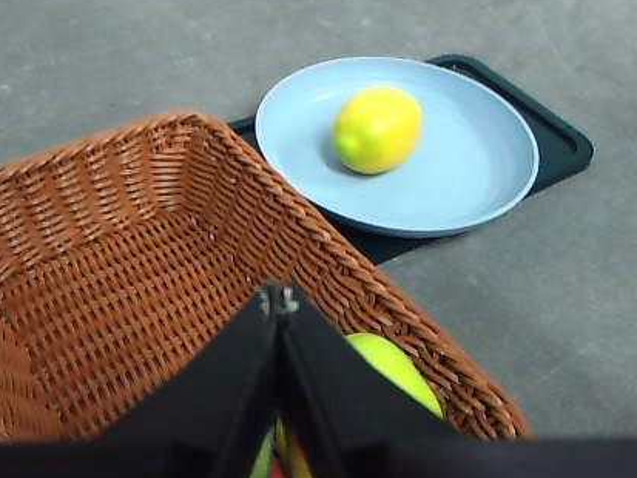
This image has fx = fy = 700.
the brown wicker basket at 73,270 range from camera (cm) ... 41
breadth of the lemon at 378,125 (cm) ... 7
